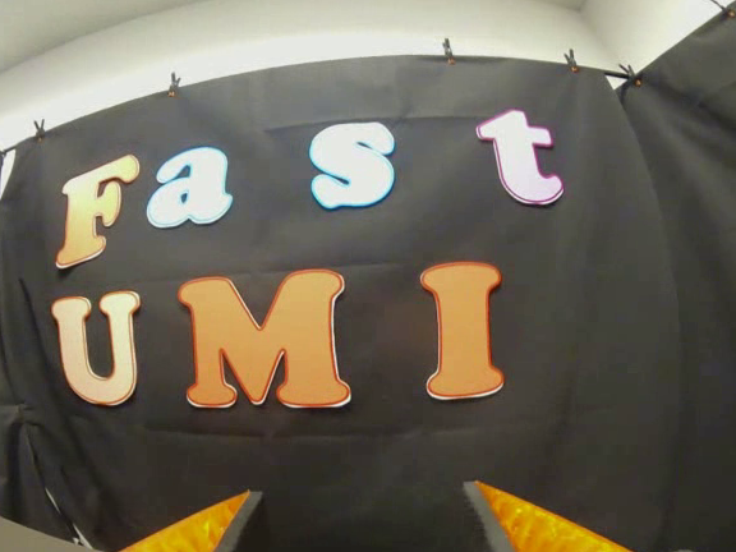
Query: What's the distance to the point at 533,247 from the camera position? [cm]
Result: 88.8cm.
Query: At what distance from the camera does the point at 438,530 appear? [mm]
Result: 755mm.
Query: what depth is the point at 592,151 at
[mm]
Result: 953mm.
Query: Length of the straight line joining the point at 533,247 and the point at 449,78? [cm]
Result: 59.7cm.
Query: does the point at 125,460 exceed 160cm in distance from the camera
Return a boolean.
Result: False
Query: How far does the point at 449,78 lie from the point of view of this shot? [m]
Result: 1.017m.
